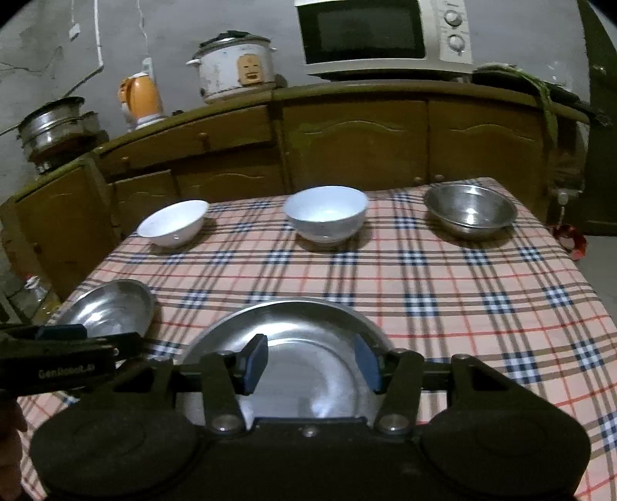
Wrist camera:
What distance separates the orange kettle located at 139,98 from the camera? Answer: 736mm
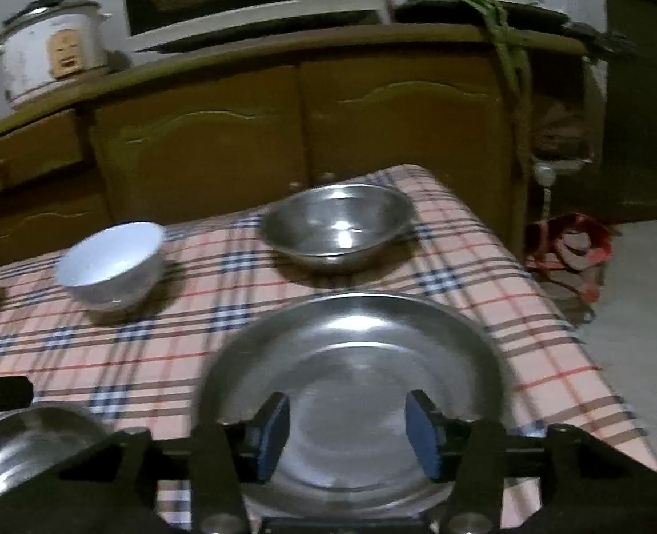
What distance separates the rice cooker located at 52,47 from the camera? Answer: 659mm
